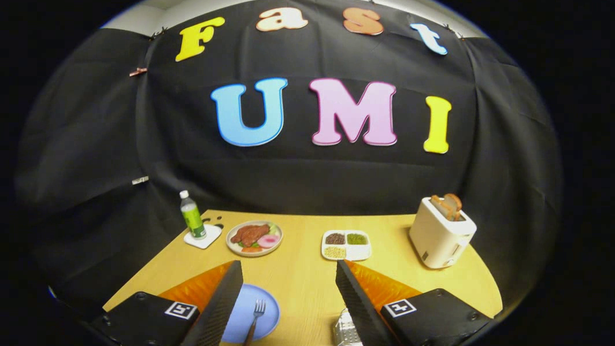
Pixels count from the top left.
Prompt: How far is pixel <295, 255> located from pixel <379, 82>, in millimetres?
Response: 813mm

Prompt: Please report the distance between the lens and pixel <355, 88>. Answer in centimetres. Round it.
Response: 67cm

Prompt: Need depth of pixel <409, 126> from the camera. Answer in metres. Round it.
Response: 0.71m

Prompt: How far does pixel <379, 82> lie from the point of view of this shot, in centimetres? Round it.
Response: 66cm

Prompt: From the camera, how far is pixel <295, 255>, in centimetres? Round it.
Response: 54cm

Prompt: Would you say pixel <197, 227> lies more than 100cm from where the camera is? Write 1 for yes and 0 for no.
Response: 0

